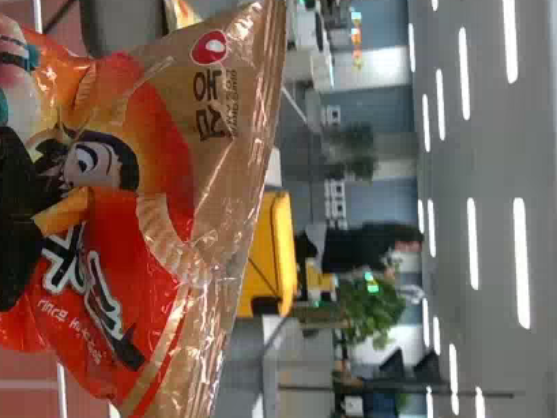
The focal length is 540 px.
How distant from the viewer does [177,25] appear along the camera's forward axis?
1226 millimetres

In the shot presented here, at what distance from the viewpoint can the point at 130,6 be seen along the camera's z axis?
108.0cm

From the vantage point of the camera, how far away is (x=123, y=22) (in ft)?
3.414

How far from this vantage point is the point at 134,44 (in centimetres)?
107.6

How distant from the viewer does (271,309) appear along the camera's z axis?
10.291ft

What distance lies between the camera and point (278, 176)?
6.583 m

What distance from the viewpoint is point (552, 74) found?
9.37 inches
